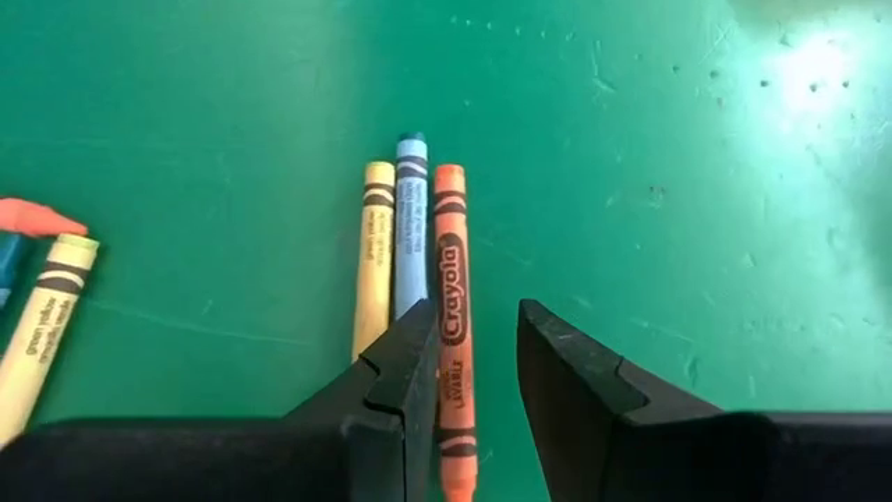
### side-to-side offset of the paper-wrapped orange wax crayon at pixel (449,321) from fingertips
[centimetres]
left by 0.9 cm

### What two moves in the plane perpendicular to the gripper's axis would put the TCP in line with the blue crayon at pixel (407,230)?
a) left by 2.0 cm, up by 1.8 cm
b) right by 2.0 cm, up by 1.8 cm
a) left by 2.0 cm, up by 1.8 cm

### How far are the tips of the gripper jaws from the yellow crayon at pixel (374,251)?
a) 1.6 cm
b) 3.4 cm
b) 3.4 cm

